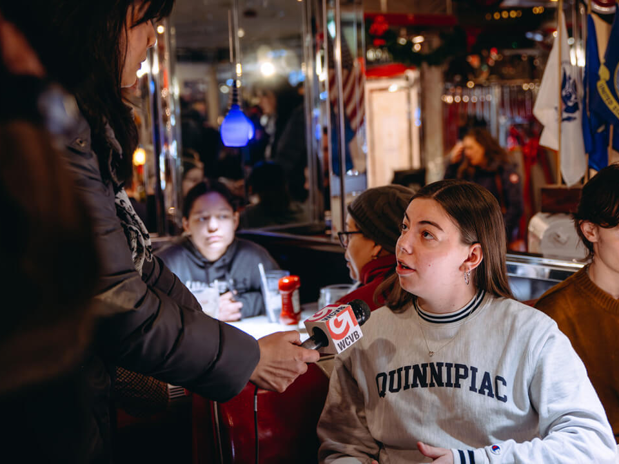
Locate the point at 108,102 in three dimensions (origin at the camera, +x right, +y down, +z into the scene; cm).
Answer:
(-47, -31, 151)

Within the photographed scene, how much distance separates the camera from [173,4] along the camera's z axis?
5.43ft

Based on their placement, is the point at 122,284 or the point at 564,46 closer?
the point at 122,284

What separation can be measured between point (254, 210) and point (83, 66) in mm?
4801

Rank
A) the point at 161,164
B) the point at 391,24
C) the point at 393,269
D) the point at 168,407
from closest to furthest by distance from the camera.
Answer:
the point at 393,269 < the point at 168,407 < the point at 161,164 < the point at 391,24

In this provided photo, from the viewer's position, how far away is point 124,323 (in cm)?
137

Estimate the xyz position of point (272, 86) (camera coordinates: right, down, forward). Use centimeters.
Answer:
(-36, -142, 615)

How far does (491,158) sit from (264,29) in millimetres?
2707

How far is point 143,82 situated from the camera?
572 cm

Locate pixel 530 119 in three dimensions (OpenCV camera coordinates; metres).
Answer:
(3.38, -1.72, 9.42)

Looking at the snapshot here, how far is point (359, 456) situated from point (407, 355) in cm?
31

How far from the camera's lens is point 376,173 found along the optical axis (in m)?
9.82

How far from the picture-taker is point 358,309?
1724 mm

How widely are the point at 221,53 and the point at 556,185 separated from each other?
11.5 ft

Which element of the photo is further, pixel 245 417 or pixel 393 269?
pixel 393 269

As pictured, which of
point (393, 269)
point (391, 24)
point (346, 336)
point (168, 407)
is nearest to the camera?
point (346, 336)

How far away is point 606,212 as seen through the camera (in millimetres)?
2090

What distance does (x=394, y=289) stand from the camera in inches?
75.5

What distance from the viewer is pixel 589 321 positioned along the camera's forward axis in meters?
2.09

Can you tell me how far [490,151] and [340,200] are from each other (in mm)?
2866

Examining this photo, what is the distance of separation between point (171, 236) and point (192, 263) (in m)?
1.97

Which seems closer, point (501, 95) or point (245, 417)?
point (245, 417)

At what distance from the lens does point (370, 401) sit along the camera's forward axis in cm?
182
